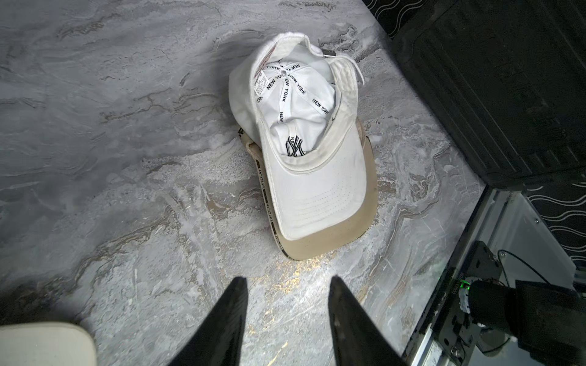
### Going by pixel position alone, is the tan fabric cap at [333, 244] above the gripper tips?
Yes.

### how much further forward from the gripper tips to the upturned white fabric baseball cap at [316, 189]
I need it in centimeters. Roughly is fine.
The upturned white fabric baseball cap at [316, 189]: 18 cm.

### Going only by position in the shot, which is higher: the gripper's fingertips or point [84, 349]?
The gripper's fingertips are higher in the shot.

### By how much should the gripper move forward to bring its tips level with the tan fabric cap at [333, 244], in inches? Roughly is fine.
Looks like 6 in.

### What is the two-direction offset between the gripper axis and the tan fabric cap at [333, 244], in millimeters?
The in-plane displacement from the gripper axis to the tan fabric cap at [333, 244] amounts to 62 mm to the right and 122 mm down.

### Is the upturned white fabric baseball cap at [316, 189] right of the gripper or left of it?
My answer: right.

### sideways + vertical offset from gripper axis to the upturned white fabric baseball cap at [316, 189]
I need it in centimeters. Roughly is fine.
The sideways and vertical offset from the gripper's axis to the upturned white fabric baseball cap at [316, 189] is 4 cm to the right and 6 cm down.

